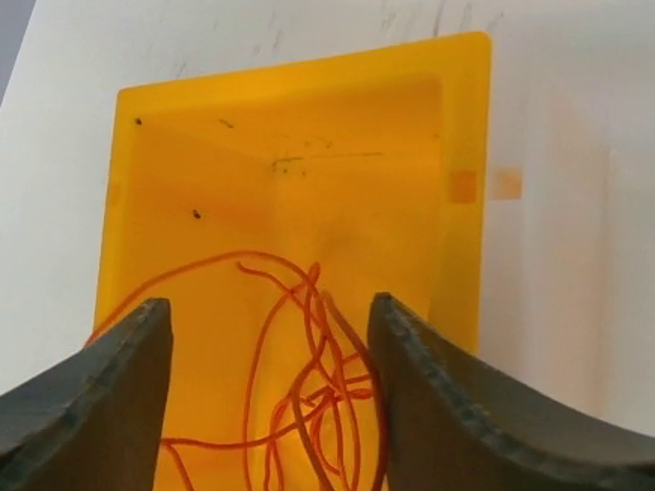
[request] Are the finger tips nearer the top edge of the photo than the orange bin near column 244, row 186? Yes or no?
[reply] no
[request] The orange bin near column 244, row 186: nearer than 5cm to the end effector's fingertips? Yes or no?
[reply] no
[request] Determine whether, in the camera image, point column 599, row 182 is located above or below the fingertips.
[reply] above
